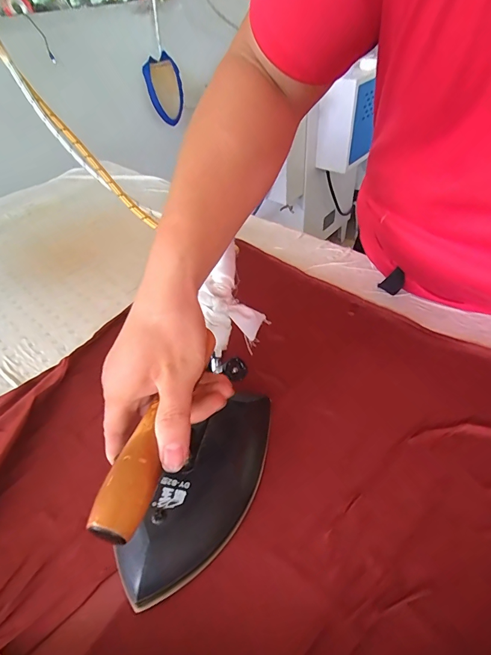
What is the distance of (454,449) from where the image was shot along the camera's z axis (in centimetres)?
33.8

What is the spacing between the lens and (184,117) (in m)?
1.535

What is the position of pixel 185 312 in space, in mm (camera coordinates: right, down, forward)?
(-43, -11, 260)

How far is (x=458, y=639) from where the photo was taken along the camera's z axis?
9.53 inches

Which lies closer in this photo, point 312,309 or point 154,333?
point 154,333

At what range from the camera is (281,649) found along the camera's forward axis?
0.814 ft

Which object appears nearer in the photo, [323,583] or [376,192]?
[323,583]

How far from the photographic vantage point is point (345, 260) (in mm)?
570

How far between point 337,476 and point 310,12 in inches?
14.41

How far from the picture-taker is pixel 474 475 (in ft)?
1.049

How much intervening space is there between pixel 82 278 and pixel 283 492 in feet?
1.516

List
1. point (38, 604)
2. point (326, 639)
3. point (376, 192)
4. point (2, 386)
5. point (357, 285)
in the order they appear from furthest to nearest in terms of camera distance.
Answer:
point (357, 285) > point (2, 386) > point (376, 192) > point (38, 604) > point (326, 639)

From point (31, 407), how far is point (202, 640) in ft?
0.915

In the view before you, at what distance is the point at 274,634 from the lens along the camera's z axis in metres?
0.255

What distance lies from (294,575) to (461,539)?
0.445ft

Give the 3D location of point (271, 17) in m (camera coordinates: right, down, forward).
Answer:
(0.019, -0.228, 0.265)

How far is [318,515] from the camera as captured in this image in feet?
1.008

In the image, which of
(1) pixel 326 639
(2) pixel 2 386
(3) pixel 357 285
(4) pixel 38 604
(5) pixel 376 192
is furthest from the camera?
(3) pixel 357 285

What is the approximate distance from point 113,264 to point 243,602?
514 mm

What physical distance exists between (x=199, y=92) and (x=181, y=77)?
0.122 m

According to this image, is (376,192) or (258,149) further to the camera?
(376,192)

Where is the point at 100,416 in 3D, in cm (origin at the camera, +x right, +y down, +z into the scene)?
(-16.0, 9.8, 39.8)

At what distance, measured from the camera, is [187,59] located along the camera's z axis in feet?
4.820
